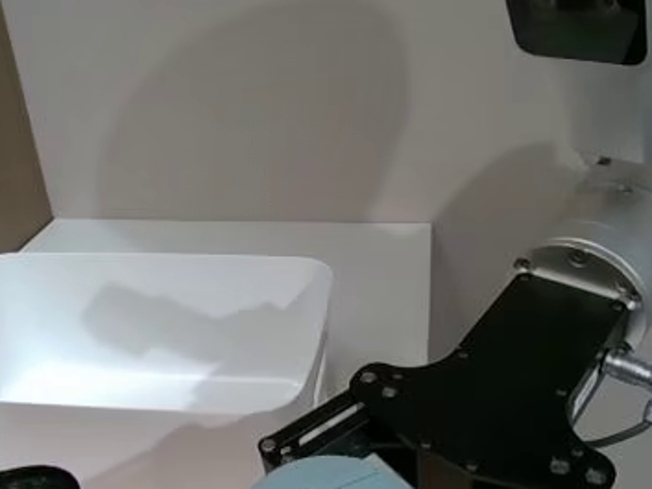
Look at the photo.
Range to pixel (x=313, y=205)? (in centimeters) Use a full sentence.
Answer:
Measured from the camera, pixel (x=313, y=205) is 88.6 cm away.
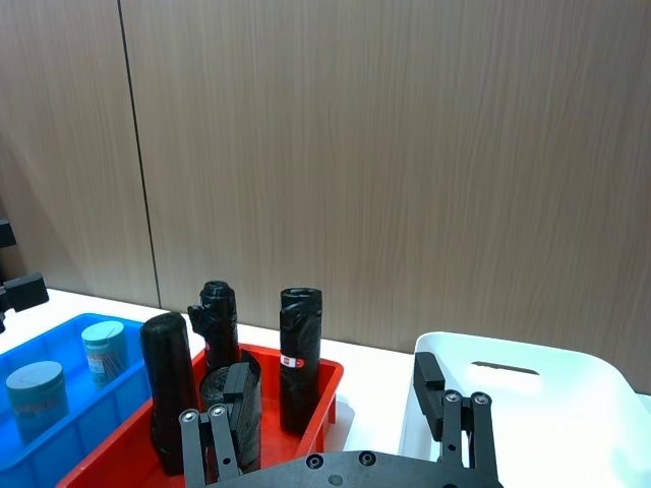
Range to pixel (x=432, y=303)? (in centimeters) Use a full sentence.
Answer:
Measured from the camera, pixel (x=432, y=303) is 58.4 cm away.
